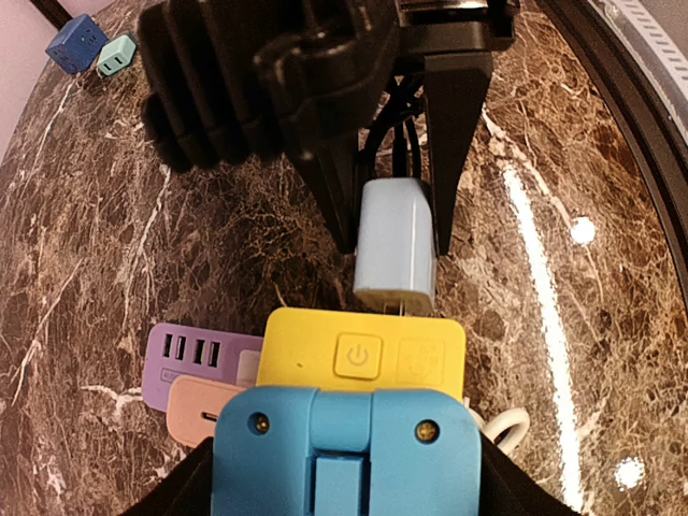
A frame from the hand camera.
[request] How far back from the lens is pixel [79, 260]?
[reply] 262 millimetres.
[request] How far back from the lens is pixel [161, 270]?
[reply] 235 millimetres.
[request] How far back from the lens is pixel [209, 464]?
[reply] 82 millimetres.
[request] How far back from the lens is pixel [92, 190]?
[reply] 285 millimetres.
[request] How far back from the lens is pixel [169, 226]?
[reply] 245 millimetres.
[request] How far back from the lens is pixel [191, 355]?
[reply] 176 millimetres.
